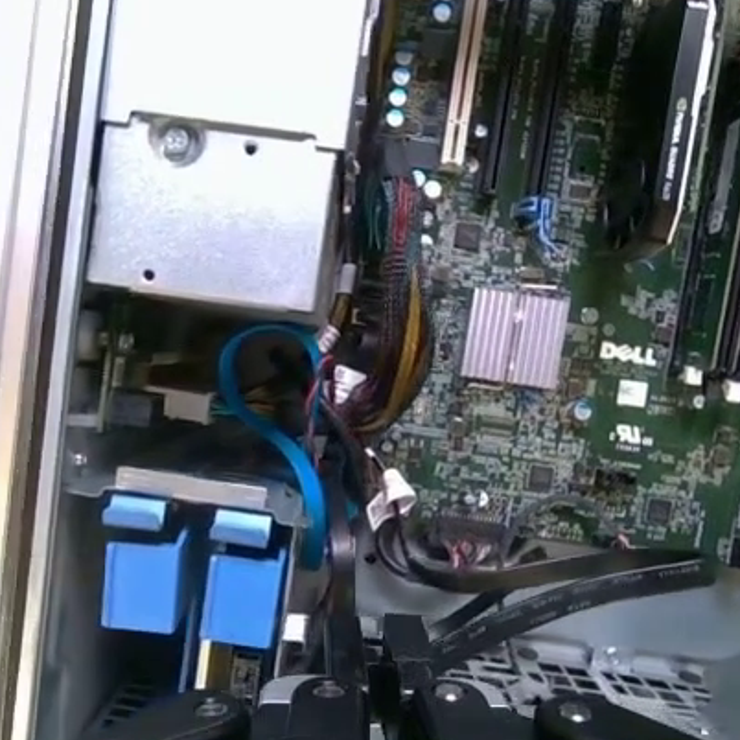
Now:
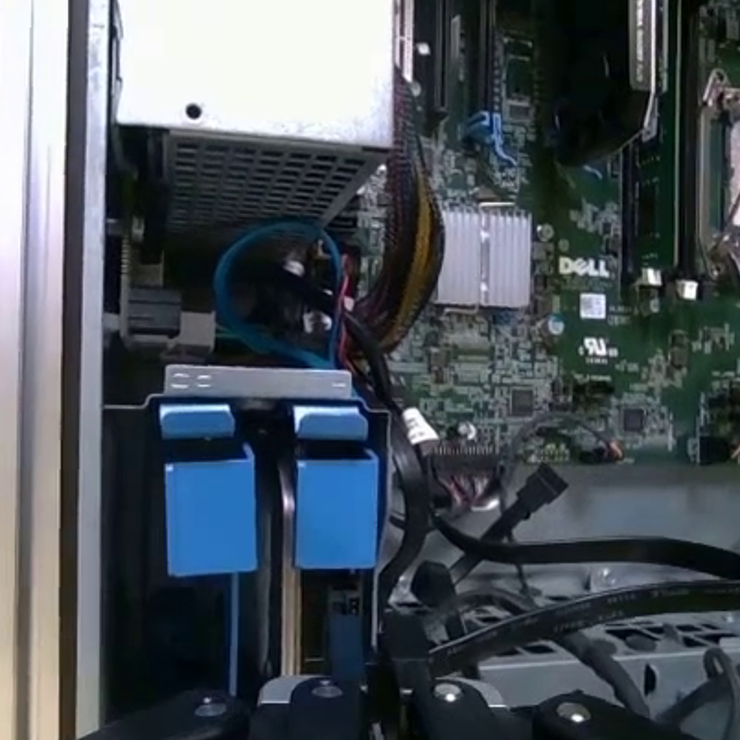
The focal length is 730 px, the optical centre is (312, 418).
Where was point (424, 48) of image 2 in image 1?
[481, 132]
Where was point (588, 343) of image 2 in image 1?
[620, 429]
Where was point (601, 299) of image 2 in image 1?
[642, 387]
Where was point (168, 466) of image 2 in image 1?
[109, 545]
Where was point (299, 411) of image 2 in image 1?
[220, 514]
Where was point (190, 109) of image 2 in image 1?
[146, 273]
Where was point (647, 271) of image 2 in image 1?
[688, 369]
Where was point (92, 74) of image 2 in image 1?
[68, 246]
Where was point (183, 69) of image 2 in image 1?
[144, 238]
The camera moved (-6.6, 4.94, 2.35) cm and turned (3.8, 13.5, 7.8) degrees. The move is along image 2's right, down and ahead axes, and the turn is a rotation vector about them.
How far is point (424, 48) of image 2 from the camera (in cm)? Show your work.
Match in image 1: (481, 132)
Lens distortion: small
Without the rotation = (481, 132) rotated by (-3.8, -13.5, -7.8) degrees = (270, 184)
Parallax in x = 270 - 424 = -154 px
Pixels from centre = 270 - 312 = -42 px
Depth = (focal length · move right - pixels from centre · move ahead) / parallax = (730 · (-6.6) - (-42) · 2.35) / (-154) = (-4818 - (-98.7)) / (-154) = -4719.3 / (-154) = 30.6 cm
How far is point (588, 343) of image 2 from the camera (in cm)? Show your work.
Match in image 1: (620, 429)
Lens distortion: small
Without the rotation = (620, 429) rotated by (-3.8, -13.5, -7.8) degrees = (435, 447)
Parallax in x = 435 - 588 = -153 px
Pixels from centre = 435 - 312 = 123 px
Depth = (focal length · move right - pixels from centre · move ahead) / parallax = (730 · (-6.6) - 123 · 2.35) / (-153) = (-4818 - 289.05) / (-153) = -5107.05 / (-153) = 33.4 cm
